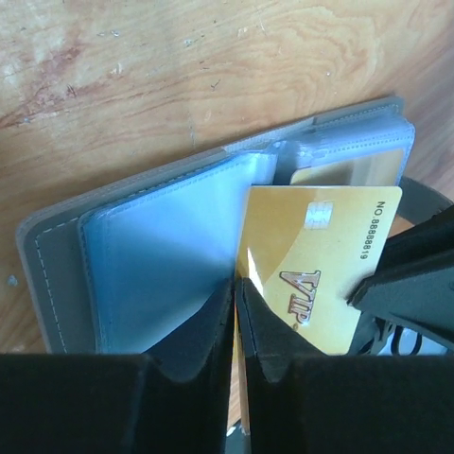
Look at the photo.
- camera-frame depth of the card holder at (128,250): 10.1 centimetres
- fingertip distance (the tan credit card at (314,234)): 3.5 centimetres
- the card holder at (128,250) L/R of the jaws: left
